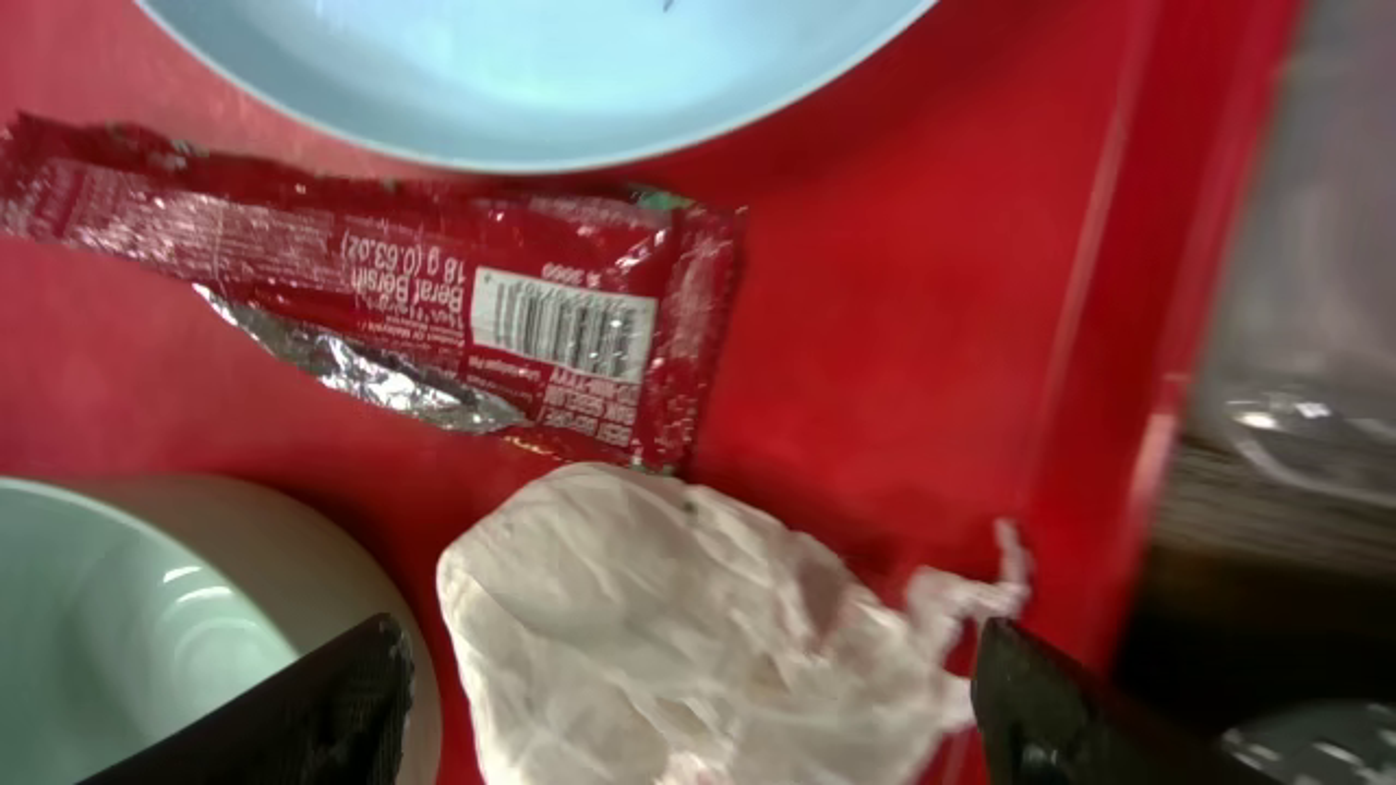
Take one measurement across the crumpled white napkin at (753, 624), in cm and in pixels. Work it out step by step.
Actual size ≈ 8.4 cm
Edge pixels: (448, 624), (960, 624)
Size in the image = 960 - 448 = 512 px
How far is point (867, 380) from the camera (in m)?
0.136
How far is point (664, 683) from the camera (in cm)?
10.8
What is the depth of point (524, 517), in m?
0.107
